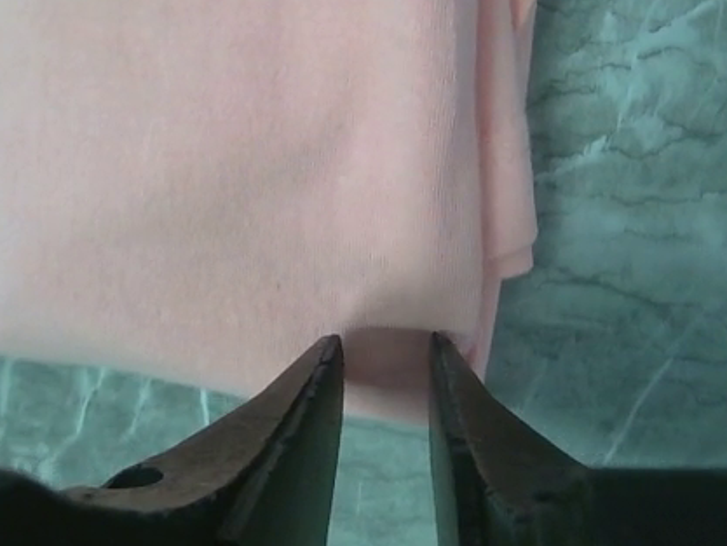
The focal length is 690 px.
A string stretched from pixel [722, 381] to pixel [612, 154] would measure 2.2 inches.
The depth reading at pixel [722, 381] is 5.6 inches.
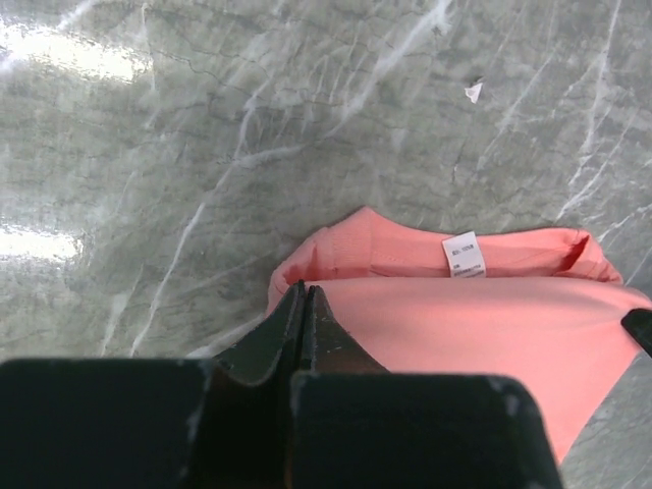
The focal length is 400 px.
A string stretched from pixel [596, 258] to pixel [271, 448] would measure 10.4 inches.
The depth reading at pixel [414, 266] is 8.2 inches.
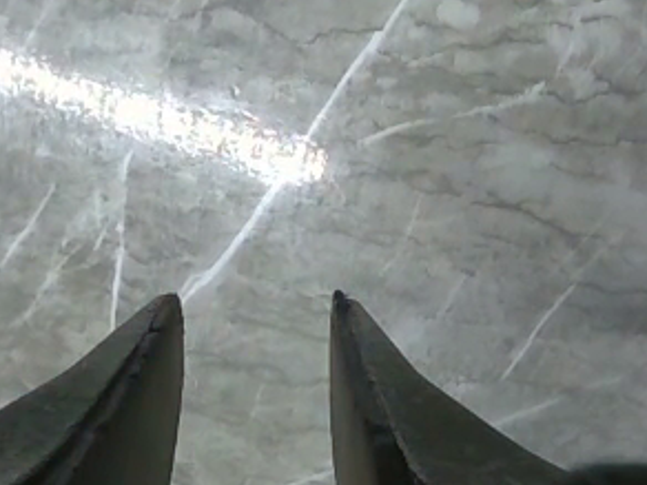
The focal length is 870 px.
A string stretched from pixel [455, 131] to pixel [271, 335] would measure 3.0 inches.
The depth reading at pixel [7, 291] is 10.2 inches.
